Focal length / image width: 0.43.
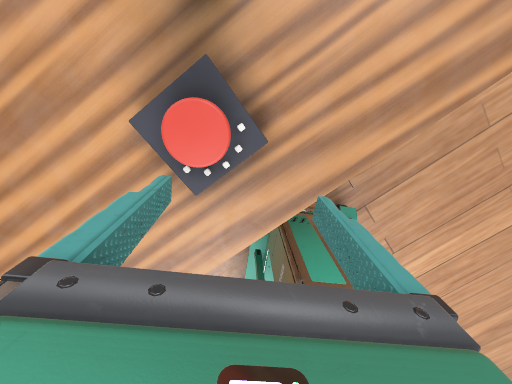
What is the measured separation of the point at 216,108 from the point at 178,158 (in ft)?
0.231

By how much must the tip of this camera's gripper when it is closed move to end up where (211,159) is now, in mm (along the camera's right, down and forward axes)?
(-41, -43, 57)

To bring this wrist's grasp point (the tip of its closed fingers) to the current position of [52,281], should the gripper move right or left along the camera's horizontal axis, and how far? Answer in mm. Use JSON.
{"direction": "left", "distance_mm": 46}

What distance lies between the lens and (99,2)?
10.58 inches

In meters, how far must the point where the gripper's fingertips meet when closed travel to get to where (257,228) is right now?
0.182

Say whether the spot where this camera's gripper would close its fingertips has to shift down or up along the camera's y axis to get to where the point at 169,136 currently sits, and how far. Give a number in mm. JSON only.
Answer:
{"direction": "up", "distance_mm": 67}

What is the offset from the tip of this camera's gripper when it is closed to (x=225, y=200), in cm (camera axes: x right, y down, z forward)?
(-3.8, 0.7, 15.3)

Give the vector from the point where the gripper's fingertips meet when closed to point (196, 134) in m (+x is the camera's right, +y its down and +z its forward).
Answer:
(-0.056, -0.069, 0.046)

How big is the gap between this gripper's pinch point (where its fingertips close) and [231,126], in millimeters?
114

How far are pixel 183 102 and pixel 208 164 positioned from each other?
7.0 cm

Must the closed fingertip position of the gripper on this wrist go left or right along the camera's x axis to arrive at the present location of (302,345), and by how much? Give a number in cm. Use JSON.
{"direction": "right", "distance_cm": 2.1}

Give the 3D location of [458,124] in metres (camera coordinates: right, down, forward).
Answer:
(1.068, -0.356, 1.222)

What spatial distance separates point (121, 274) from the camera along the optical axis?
7.0 centimetres

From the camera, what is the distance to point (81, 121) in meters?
0.312

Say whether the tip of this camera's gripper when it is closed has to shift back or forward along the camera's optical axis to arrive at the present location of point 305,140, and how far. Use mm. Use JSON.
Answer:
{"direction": "forward", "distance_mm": 127}

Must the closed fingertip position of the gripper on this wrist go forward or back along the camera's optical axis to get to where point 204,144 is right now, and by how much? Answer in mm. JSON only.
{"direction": "forward", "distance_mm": 51}

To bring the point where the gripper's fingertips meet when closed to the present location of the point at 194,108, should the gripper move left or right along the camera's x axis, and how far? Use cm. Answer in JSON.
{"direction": "left", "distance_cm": 5.6}

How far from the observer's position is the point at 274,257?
931 mm

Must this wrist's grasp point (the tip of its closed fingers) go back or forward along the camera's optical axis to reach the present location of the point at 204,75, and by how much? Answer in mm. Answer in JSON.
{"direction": "forward", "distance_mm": 52}

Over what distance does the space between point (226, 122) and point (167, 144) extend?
2.75 inches
